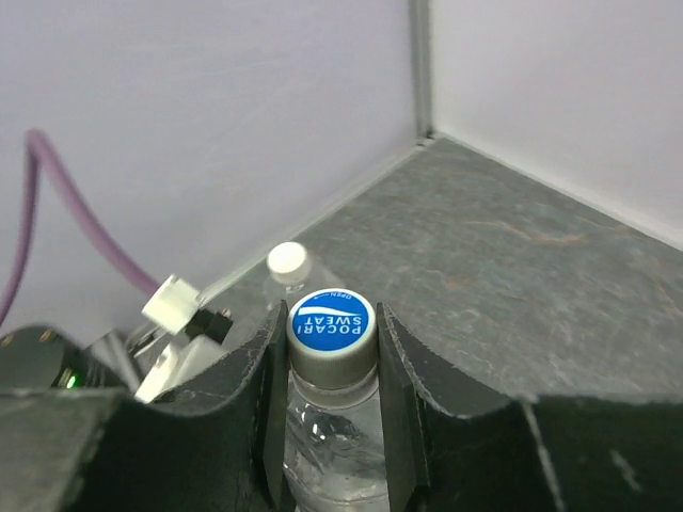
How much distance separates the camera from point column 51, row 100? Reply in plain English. About 47.8 cm.
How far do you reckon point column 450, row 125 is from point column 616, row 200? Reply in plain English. About 34.1 cm apart.
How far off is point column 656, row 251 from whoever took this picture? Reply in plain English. Roughly 59.4 cm.
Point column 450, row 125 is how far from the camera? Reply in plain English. Point column 450, row 125 sits about 85.3 cm away.
